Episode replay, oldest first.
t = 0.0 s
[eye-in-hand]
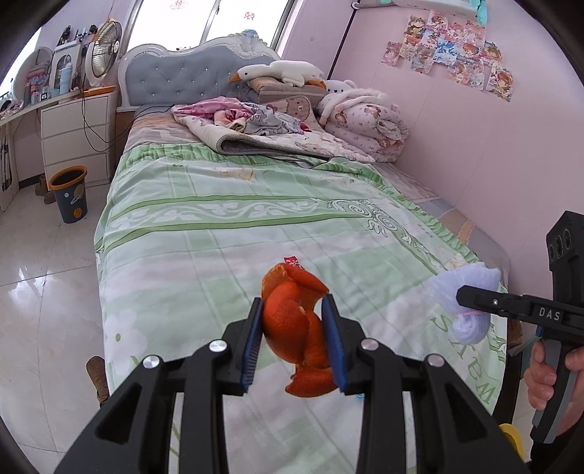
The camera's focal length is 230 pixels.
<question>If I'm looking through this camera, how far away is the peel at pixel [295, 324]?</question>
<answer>Approx. 99mm</answer>
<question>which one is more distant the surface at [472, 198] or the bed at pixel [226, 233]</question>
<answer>The surface at [472, 198]</answer>
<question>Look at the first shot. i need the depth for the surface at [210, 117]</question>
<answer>Approx. 859mm</answer>
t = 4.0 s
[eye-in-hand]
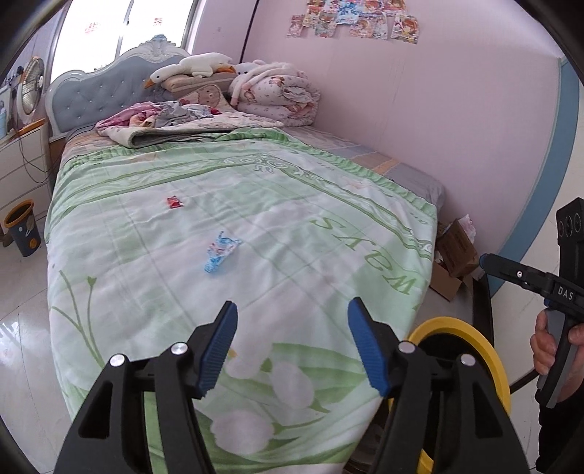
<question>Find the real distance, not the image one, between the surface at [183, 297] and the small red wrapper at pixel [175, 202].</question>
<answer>Approx. 226mm</answer>
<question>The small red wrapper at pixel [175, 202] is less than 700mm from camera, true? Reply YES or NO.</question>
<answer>YES</answer>
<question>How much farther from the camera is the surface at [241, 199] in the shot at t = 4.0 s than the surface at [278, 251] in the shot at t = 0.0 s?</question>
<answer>81mm</answer>
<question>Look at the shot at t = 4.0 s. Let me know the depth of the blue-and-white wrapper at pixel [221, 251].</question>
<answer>Approx. 293mm</answer>
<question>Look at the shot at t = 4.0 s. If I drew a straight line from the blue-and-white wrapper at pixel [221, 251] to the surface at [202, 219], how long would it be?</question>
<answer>Approx. 94mm</answer>
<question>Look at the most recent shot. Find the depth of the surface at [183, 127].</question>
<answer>Approx. 743mm</answer>
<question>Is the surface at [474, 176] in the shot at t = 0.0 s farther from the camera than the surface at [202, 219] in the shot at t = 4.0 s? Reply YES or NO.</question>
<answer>YES</answer>
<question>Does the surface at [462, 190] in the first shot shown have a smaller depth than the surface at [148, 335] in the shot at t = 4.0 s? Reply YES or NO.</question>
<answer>NO</answer>
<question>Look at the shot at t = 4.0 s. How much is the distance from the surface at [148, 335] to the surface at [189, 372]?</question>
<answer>Approx. 155mm</answer>
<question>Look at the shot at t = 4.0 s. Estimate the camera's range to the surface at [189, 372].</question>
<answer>Approx. 63mm</answer>
